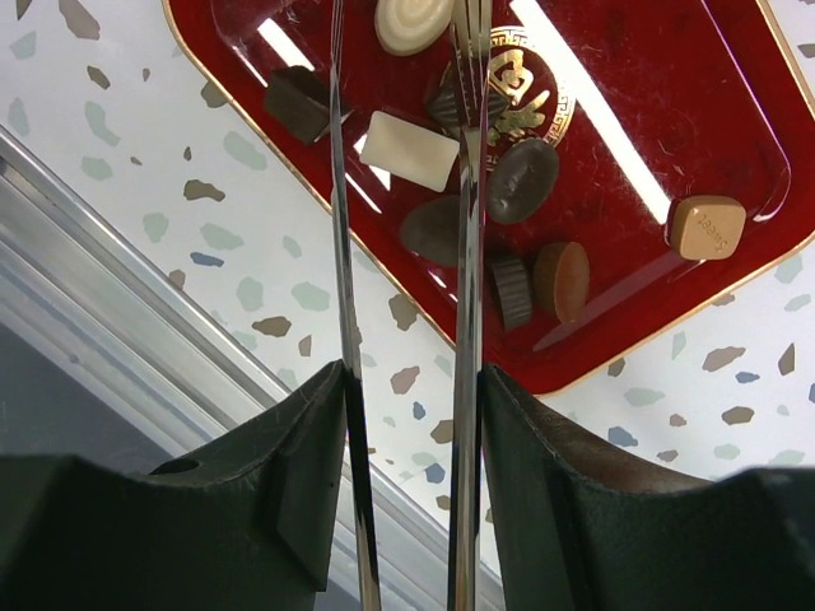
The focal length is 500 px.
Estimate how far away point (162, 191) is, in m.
0.231
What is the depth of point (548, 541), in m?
0.073
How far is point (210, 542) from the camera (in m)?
0.053
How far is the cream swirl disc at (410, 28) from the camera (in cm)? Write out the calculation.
True size ≈ 2.6 cm
Endpoints: (376, 28), (446, 28)
Size in pixels = 446 - 376 = 70 px
Distance from the camera = focal length × true size / size in pixels = 500 × 2.6 / 70 = 18.6 cm
